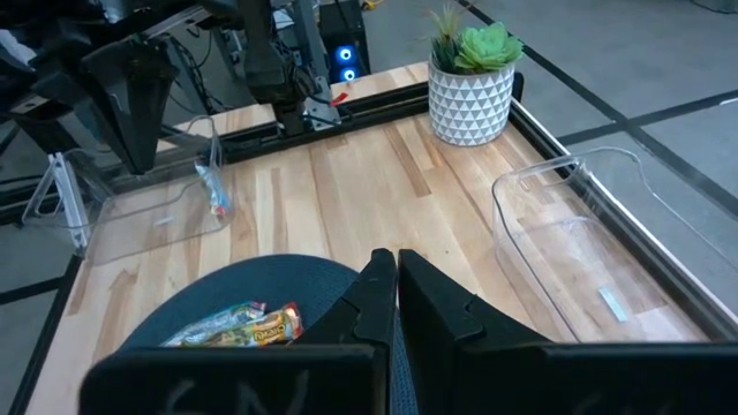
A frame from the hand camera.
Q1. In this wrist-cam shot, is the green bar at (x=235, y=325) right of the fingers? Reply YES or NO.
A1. NO.

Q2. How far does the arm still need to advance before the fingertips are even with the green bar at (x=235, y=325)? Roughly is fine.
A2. 23 cm.

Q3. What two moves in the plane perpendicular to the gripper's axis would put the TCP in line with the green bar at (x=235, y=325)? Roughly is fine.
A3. Left by 15 cm; down by 21 cm.

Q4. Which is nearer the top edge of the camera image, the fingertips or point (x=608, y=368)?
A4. The fingertips.

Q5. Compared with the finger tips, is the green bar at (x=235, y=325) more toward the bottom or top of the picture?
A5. Bottom.

